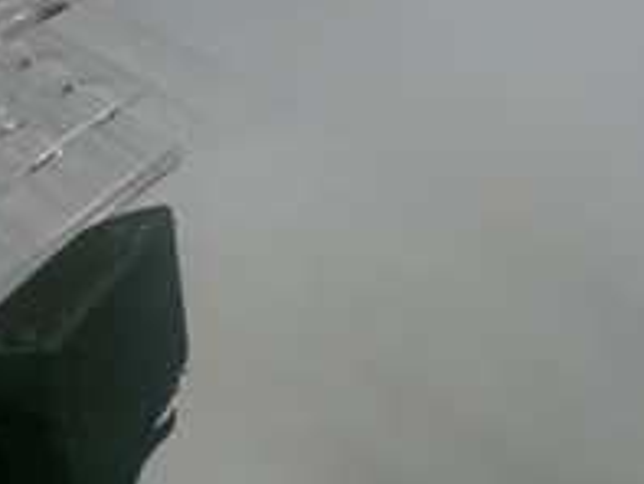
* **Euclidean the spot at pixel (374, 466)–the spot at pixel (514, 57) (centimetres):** 16.7
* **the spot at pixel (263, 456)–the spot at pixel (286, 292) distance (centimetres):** 5.0
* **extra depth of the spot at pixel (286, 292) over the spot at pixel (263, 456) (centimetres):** 3.1
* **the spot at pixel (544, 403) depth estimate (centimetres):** 17.5
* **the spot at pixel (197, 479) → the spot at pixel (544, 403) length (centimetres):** 8.8
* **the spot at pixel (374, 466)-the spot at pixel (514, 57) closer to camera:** spot at pixel (374, 466)
